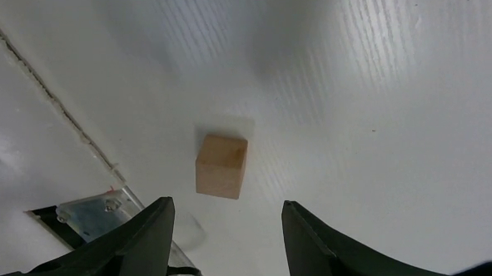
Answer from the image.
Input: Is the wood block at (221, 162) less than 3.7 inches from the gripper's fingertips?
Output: yep
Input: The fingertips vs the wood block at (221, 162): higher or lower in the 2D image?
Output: lower
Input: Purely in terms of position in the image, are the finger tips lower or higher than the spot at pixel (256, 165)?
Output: lower
